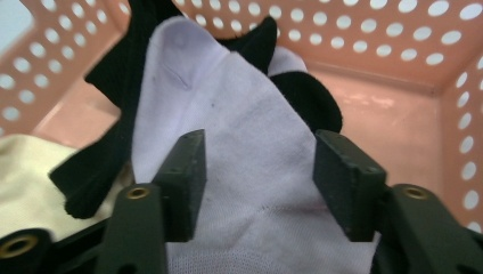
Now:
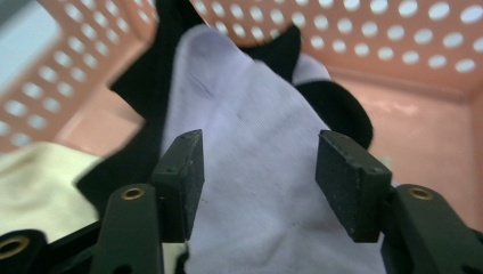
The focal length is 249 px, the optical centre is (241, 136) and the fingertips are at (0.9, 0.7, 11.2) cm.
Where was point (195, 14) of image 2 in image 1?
[171, 5]
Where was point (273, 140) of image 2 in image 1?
[244, 127]
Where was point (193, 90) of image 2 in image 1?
[168, 82]
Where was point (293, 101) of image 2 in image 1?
[265, 90]
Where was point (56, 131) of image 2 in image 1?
[31, 123]
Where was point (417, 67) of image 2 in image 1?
[390, 61]
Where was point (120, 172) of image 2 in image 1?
[95, 163]
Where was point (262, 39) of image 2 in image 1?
[240, 31]
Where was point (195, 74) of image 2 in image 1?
[171, 66]
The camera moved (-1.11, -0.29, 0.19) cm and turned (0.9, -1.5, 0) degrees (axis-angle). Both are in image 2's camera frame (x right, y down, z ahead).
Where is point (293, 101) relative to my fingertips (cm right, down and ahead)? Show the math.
In image 1: (265, 90)
Lens distortion: small
With the camera's turn undone = (265, 90) rotated by (-0.9, 1.5, 0) degrees = (272, 94)
Shift in x = 272 - 293 = -21 px
Pixels from centre = 272 - 241 = 31 px
Depth = (focal length * move right - pixels from centre * move ahead) / shift = (249 * (-1.11) - 31 * 0.19) / (-21) = (-276.39 - 5.89) / (-21) = -282.28 / (-21) = 13.4 cm
Right of the camera = (x - centre x) * depth / focal length = (293 - 241) * 13.4 / 249 = 2.8 cm
Down from the camera = (y - centre y) * depth / focal length = (101 - 136) * 13.4 / 249 = -1.9 cm
From the fingertips = (right, down, depth) - fingertips = (2.8, -1.9, 13.4) - (0.9, 0.7, 11.2) = (1.9, -2.6, 2.2) cm
Is that point where the fingertips would close? no
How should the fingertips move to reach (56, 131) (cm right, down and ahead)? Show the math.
In image 1: (31, 123)
Lens distortion: small
With the camera's turn undone = (31, 123) rotated by (-0.9, 1.5, 0) degrees = (42, 127)
Shift in x = 42 - 56 = -14 px
Pixels from centre = 42 - 241 = -199 px
Depth = (focal length * move right - pixels from centre * move ahead) / shift = (249 * (-1.11) - (-199) * 0.19) / (-14) = (-276.39 - (-37.81)) / (-14) = -238.58 / (-14) = 17.0 cm
Right of the camera: about -12.8 cm
Down from the camera: about -0.3 cm
From the fingertips = (right, down, depth) - fingertips = (-12.8, -0.3, 17.0) - (0.9, 0.7, 11.2) = (-13.7, -1.0, 5.8) cm
Is that point where the fingertips would close? no
